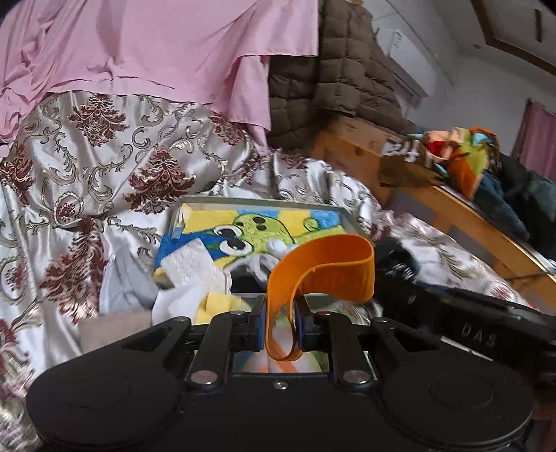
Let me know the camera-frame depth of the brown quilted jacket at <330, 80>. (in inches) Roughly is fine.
26 inches
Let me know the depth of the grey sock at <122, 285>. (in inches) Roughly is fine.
10 inches
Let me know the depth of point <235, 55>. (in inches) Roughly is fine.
27 inches
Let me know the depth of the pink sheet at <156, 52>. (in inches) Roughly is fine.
26 inches
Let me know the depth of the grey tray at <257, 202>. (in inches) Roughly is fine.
21 inches
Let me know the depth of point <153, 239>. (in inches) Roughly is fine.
15 inches
